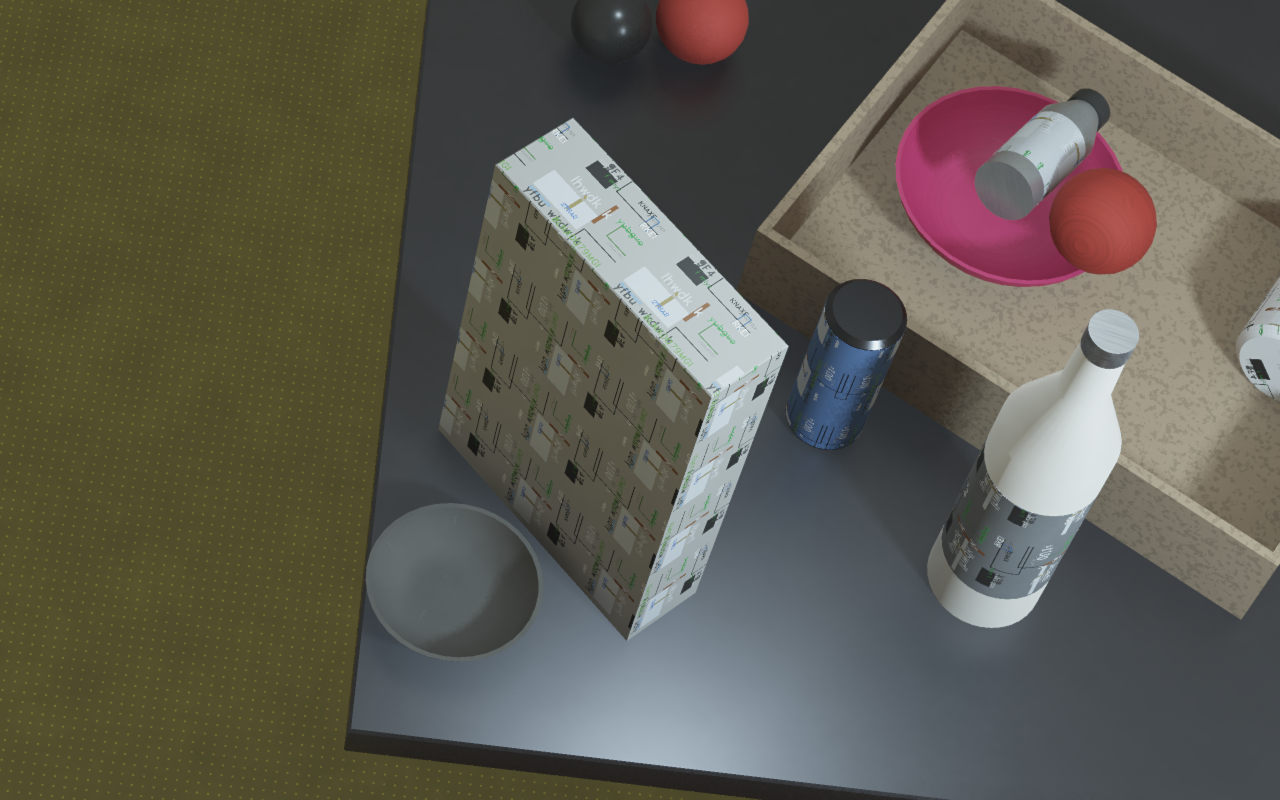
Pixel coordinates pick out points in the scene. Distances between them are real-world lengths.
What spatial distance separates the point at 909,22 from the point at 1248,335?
0.351m

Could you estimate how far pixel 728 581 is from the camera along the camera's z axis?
6.981 feet

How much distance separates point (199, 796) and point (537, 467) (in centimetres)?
104.5

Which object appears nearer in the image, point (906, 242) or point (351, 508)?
point (906, 242)

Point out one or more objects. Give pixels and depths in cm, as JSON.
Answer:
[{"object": "box", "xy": [605, 377], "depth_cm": 192.7}]

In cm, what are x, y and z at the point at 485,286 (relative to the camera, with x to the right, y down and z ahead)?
(-9.2, -6.8, 198.8)

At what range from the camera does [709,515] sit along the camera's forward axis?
2010 millimetres

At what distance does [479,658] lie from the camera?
2.041m

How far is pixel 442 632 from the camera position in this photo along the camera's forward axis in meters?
2.072

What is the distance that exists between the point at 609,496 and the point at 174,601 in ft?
3.858

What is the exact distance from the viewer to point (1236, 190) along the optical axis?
7.677ft

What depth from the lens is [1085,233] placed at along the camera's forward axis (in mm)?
2196

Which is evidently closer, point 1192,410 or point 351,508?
point 1192,410

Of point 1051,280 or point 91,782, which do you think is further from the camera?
point 91,782

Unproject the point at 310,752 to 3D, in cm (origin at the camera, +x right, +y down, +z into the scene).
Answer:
(-30.2, 32.3, 304.1)

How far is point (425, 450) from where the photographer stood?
2.141 meters

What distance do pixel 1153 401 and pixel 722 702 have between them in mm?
388

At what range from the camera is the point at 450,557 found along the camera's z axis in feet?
6.889
